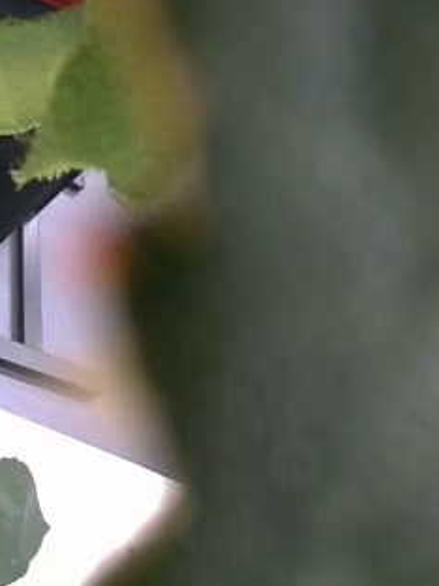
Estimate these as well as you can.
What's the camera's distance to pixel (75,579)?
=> About 21.3 inches from the camera.
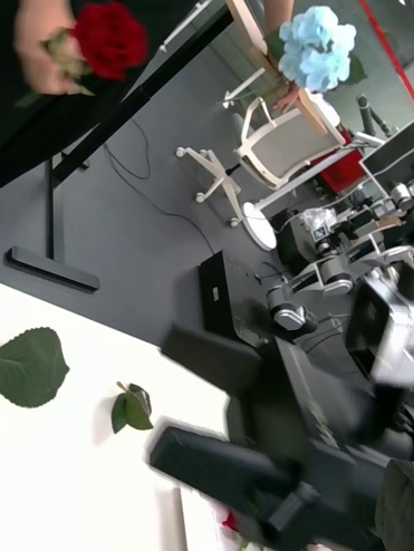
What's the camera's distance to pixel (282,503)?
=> About 7.6 inches from the camera.
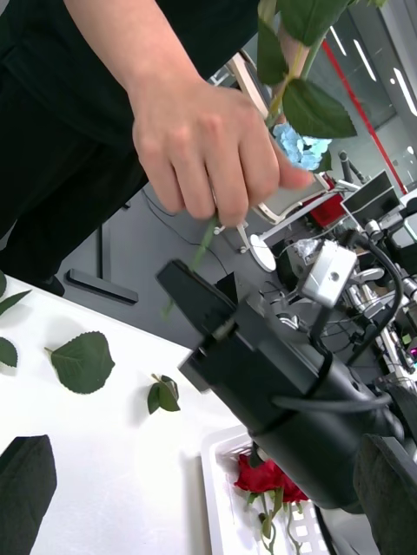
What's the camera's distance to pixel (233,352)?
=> About 8.0 inches from the camera.
